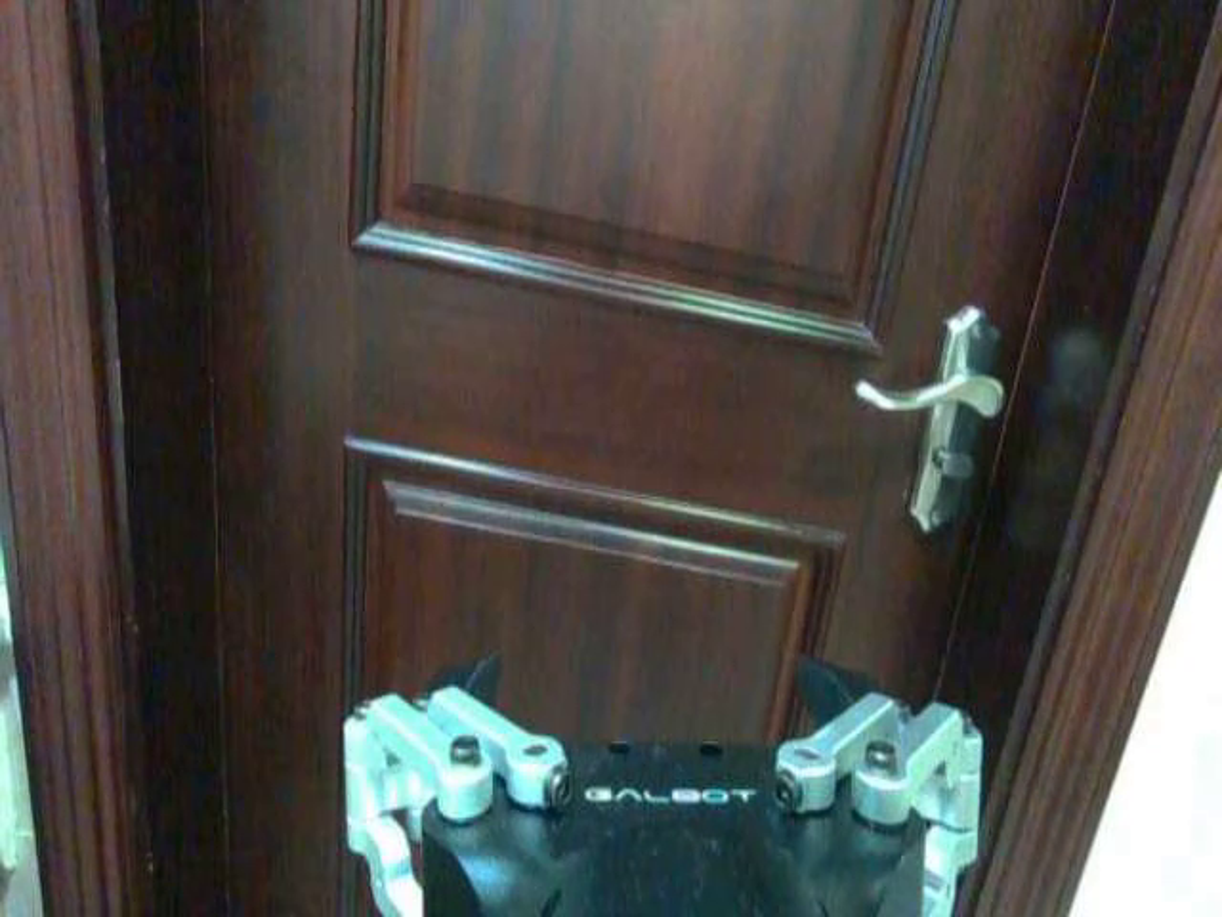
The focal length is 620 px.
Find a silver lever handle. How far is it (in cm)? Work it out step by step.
Pixel: (982, 392)
Edge pixels: (858, 396), (1003, 396)
Span in pixels = 1003 - 858 = 145 px
Physical span ≈ 11.6 cm
Depth = focal length × physical span / span in pixels = 620 × 11.6 / 145 = 49.6 cm
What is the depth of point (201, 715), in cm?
56.7
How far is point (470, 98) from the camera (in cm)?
48.1
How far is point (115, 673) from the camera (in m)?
0.462
